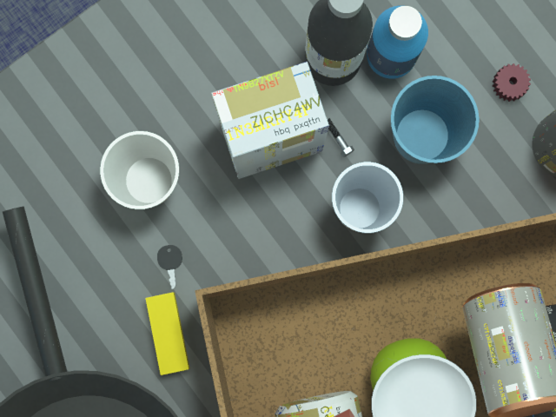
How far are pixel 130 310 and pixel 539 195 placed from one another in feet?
1.434

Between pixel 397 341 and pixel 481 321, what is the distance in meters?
0.115

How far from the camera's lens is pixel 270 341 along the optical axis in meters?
1.188

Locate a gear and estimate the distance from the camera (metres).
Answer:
(515, 77), 1.199 metres

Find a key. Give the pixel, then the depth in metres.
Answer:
[169,261], 1.196 metres

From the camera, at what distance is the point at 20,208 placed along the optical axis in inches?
44.56

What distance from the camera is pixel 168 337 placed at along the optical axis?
1.174 meters

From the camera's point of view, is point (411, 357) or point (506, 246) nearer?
point (411, 357)

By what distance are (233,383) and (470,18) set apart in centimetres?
45.3

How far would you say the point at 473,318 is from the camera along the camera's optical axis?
3.484 feet

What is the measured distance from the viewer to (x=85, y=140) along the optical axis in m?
1.211

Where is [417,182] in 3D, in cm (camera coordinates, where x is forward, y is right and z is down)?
(120.7, 14.4, -2.7)

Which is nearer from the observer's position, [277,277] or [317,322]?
[277,277]

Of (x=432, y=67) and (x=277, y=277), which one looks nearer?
(x=277, y=277)

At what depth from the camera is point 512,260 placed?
119.6 centimetres

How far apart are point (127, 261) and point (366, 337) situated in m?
0.257

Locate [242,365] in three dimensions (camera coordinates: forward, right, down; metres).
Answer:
(1.185, -0.036, 0.159)

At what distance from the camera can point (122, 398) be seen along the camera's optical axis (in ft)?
3.852

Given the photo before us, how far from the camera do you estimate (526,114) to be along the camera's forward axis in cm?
121.4
